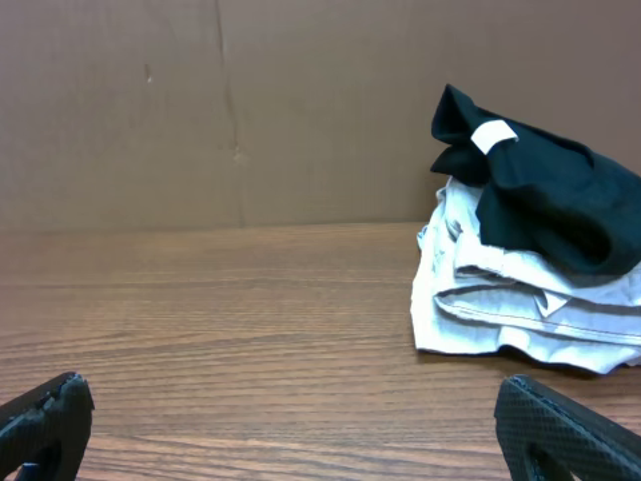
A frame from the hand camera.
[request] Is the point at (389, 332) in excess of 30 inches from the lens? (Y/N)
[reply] N
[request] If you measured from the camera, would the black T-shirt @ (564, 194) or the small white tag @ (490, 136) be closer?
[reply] The black T-shirt
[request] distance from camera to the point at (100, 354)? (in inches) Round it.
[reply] 15 inches
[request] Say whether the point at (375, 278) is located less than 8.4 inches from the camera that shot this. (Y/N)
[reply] N
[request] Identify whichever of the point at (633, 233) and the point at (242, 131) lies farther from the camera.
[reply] The point at (242, 131)
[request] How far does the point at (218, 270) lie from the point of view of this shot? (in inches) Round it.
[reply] 21 inches
